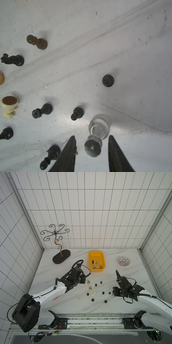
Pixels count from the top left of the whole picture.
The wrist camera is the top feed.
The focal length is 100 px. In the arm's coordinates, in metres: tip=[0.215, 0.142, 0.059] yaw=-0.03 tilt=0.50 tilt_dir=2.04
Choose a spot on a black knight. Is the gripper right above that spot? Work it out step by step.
Black knight: at (12, 59)
Where the gripper would land: (93, 138)
Error right in the picture ≈ -0.138 m
Error up in the picture ≈ 0.088 m
Picture right, in the arm's axes = (cos(yaw), sin(yaw)) = (cos(-0.03), sin(-0.03)) = (1.000, -0.030)
Picture up, in the arm's axes = (-sin(yaw), cos(yaw)) = (0.030, 1.000)
Move = error right · picture right + error up · picture up = -0.138 · (1.000, -0.030) + 0.088 · (0.030, 1.000) = (-0.135, 0.092) m
New position = tip + move = (0.215, 0.142) + (-0.135, 0.092) = (0.080, 0.234) m
Distance to move = √((-0.135)² + 0.092²) = 0.163 m
Lined up (within 0.02 m)? 0.163 ≥ 0.02, so no
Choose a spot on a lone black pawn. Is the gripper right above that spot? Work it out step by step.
Lone black pawn: at (108, 80)
Where the gripper would land: (93, 138)
Error right in the picture ≈ 0.010 m
Error up in the picture ≈ 0.057 m
Picture right, in the arm's axes = (cos(yaw), sin(yaw)) = (cos(-0.03), sin(-0.03)) = (1.000, -0.030)
Picture up, in the arm's axes = (-sin(yaw), cos(yaw)) = (0.030, 1.000)
Move = error right · picture right + error up · picture up = 0.010 · (1.000, -0.030) + 0.057 · (0.030, 1.000) = (0.012, 0.057) m
New position = tip + move = (0.215, 0.142) + (0.012, 0.057) = (0.227, 0.199) m
Distance to move = √(0.012² + 0.057²) = 0.058 m
Lined up (within 0.02 m)? 0.058 ≥ 0.02, so no
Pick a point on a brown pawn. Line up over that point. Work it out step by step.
Brown pawn: at (37, 41)
Where the gripper would land: (93, 138)
Error right in the picture ≈ -0.089 m
Error up in the picture ≈ 0.108 m
Picture right, in the arm's axes = (cos(yaw), sin(yaw)) = (cos(-0.03), sin(-0.03)) = (1.000, -0.030)
Picture up, in the arm's axes = (-sin(yaw), cos(yaw)) = (0.030, 1.000)
Move = error right · picture right + error up · picture up = -0.089 · (1.000, -0.030) + 0.108 · (0.030, 1.000) = (-0.086, 0.111) m
New position = tip + move = (0.215, 0.142) + (-0.086, 0.111) = (0.129, 0.253) m
Distance to move = √((-0.086)² + 0.111²) = 0.140 m
Lined up already (within 0.02 m)? 0.140 ≥ 0.02, so no
